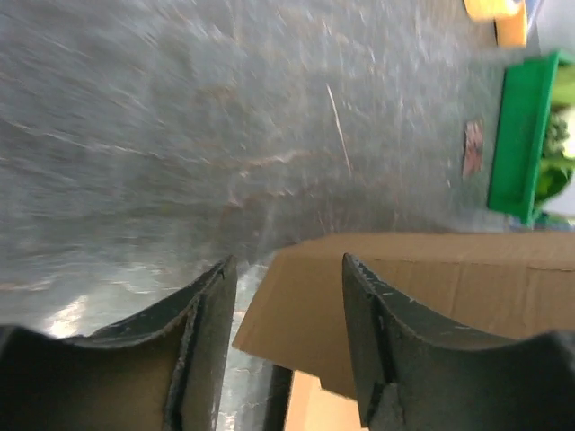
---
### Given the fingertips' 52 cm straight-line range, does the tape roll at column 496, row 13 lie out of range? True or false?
false

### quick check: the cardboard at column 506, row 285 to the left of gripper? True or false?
false

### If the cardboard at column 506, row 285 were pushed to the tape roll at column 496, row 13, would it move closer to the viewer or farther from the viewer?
farther

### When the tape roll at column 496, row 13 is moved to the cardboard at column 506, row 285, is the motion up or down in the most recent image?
down

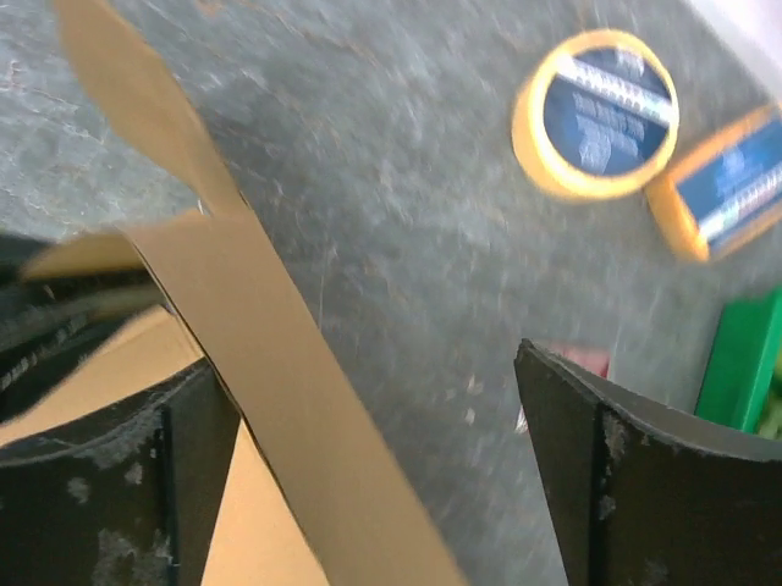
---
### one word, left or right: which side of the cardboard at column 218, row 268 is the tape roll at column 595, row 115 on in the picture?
right

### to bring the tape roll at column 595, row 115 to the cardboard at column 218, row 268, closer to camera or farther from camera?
closer

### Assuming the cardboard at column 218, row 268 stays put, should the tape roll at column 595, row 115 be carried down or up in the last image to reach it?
down

